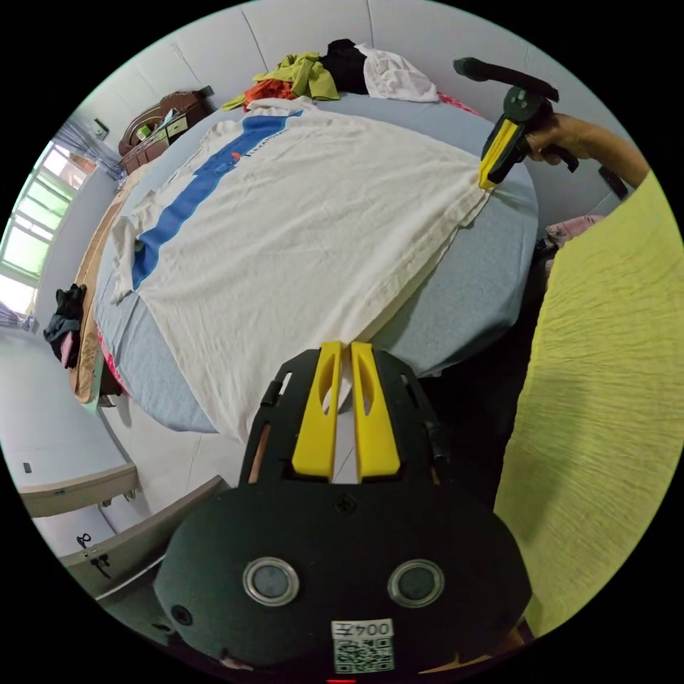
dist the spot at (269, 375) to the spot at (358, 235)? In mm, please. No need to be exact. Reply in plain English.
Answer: Best guess: 192 mm.
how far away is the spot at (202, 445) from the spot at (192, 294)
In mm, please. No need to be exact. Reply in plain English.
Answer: roughly 1300 mm
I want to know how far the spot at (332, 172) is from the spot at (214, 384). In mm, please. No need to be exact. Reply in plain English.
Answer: The distance is about 342 mm.
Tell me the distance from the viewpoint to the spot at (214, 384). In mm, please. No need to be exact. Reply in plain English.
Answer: It's about 217 mm away.
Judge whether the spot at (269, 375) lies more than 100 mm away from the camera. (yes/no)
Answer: yes
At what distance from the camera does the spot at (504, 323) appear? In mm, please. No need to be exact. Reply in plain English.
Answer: The depth is 212 mm.
